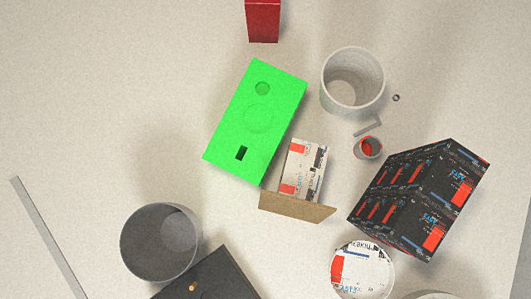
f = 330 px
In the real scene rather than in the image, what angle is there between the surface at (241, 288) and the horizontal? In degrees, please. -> 1
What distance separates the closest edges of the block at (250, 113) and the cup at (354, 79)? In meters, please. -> 0.015
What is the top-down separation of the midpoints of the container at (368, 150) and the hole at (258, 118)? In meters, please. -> 0.156
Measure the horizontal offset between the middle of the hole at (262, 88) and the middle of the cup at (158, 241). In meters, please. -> 0.224
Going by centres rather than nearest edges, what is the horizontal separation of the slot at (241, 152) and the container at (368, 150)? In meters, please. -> 0.174
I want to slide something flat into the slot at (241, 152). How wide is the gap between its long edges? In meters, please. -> 0.010
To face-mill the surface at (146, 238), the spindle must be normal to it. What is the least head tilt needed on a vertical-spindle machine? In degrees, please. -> 77
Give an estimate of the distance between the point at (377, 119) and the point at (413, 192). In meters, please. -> 0.189
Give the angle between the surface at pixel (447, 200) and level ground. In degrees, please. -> 0
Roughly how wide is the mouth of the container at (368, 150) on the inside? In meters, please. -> 0.027
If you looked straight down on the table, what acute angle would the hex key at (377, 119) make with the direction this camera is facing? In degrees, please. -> 68
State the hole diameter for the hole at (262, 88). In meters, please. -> 0.020
